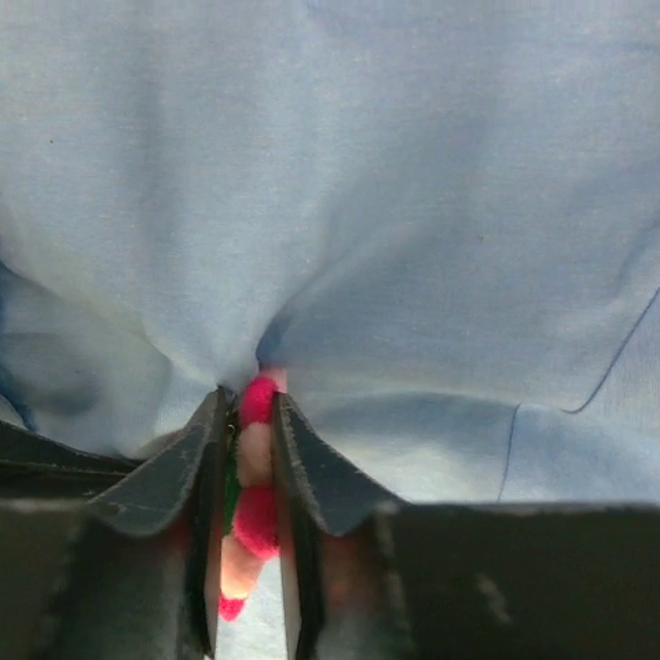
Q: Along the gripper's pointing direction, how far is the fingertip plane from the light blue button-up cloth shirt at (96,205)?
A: around 1.7 in
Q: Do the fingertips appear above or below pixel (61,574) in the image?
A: above
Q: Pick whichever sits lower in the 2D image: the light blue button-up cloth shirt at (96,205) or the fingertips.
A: the fingertips
